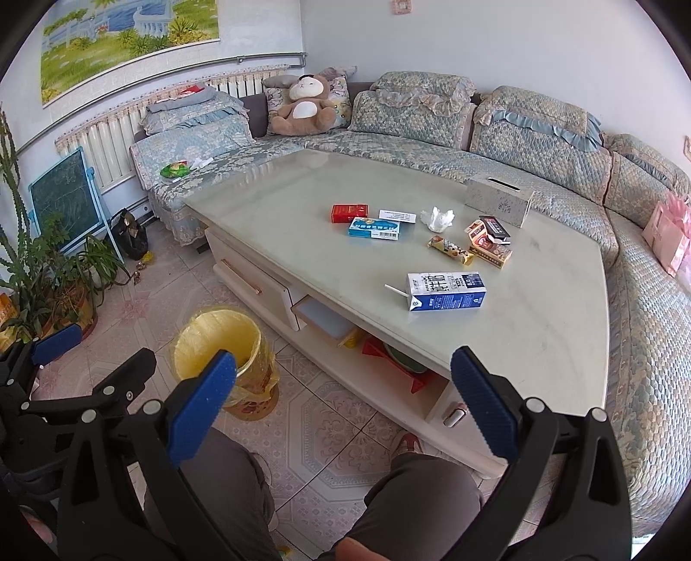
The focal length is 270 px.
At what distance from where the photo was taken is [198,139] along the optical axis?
1492 millimetres

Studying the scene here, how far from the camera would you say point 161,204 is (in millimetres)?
1249

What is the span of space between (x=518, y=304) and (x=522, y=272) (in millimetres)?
108

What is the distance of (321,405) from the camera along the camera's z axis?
2.509 ft

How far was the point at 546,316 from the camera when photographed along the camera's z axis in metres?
0.389

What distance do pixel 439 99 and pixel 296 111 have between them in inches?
41.69

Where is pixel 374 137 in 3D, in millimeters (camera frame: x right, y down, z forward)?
(197, -972, 1661)

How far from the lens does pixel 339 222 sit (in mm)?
654

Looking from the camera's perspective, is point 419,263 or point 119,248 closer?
point 419,263

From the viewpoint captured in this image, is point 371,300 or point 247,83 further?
point 247,83

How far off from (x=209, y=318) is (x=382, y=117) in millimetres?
1756

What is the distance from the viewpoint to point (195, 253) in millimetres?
1438

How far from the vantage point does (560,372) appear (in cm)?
30.4

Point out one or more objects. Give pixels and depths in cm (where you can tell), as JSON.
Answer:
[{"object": "coffee table", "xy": [539, 319], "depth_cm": 38.8}, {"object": "blue box", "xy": [374, 228], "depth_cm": 58.4}, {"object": "red pack", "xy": [350, 213], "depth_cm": 64.5}, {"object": "white card", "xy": [397, 215], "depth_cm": 58.9}, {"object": "yellow bag", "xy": [225, 345]}, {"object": "snack bar wrapper", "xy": [450, 249], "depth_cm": 52.0}]

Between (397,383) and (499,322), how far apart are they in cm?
39.7

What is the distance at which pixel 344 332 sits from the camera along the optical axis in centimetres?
71.1

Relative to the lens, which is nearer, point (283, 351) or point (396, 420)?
point (396, 420)

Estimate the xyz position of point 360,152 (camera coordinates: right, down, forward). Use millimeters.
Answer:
(78, -695, 1362)
